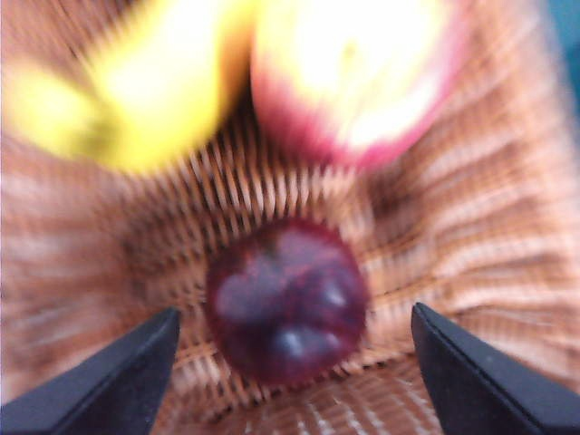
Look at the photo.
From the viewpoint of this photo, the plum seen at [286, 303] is 132 mm away.
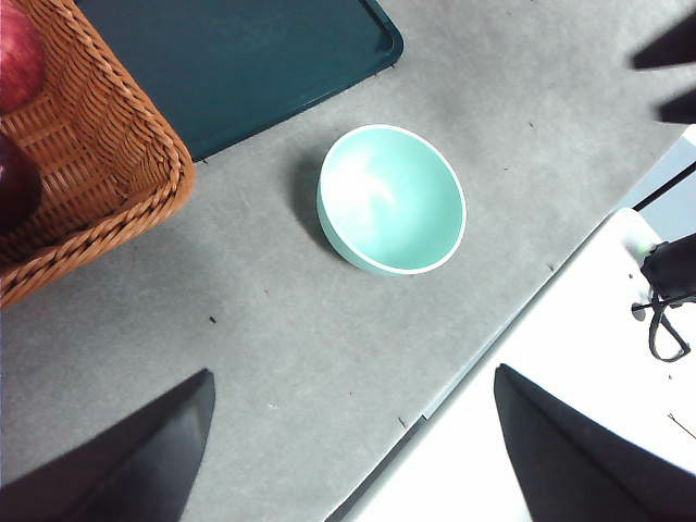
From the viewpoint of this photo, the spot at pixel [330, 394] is 358 mm away.
